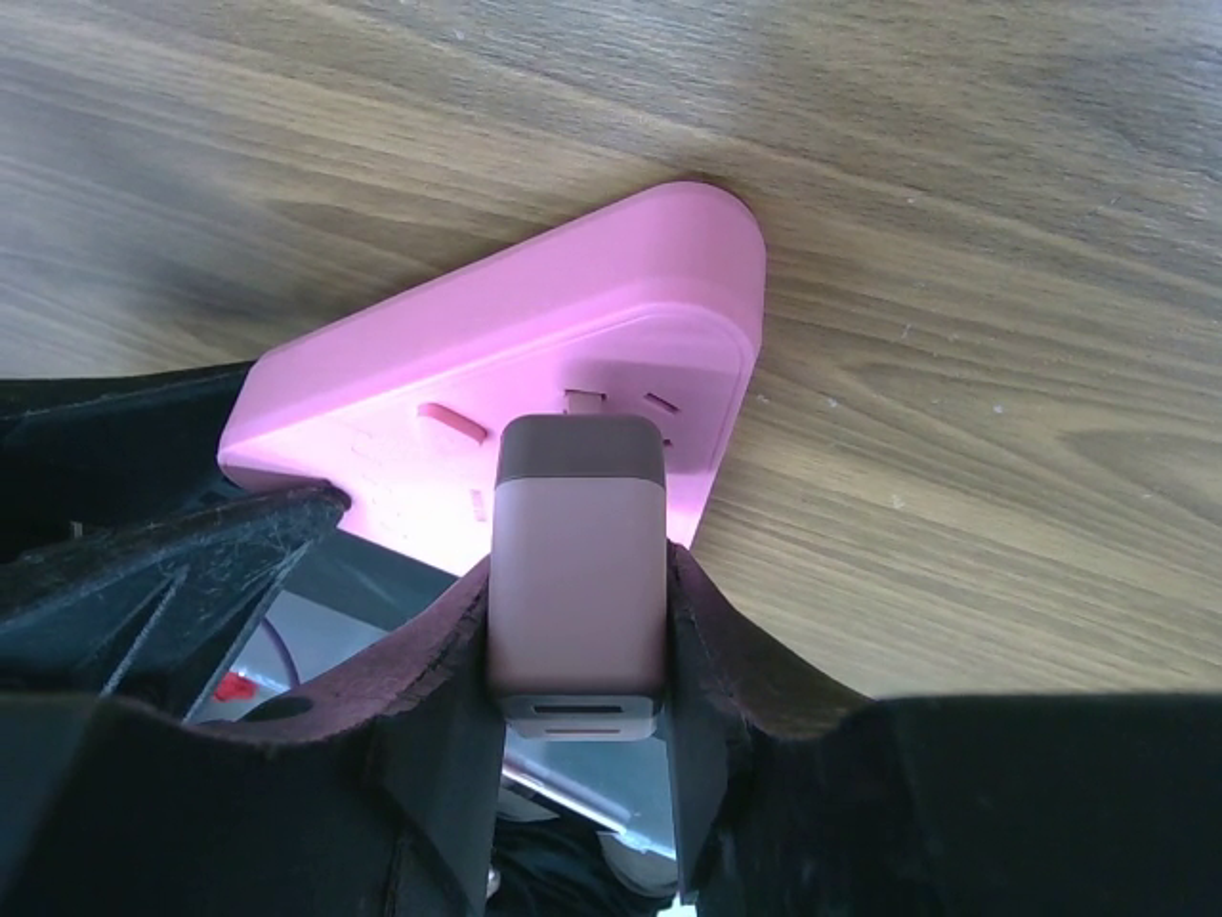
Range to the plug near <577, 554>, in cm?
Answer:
about 11 centimeters
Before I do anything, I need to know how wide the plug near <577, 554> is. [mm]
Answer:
about 26 millimeters
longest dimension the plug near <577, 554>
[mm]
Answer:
about 53 millimeters
